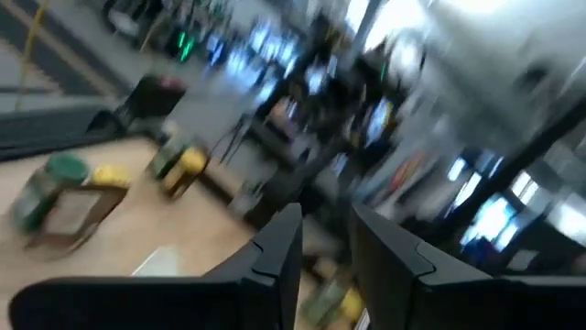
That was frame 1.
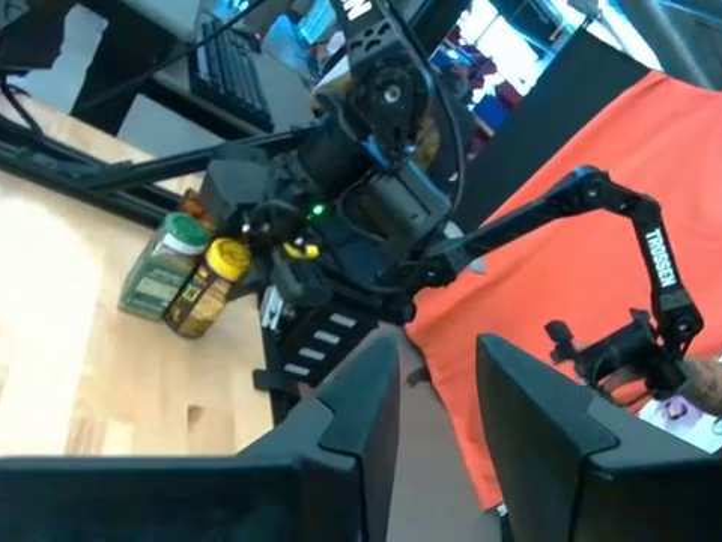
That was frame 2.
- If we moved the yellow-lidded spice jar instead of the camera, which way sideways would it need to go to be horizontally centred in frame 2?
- right
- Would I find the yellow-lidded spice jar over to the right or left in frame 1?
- left
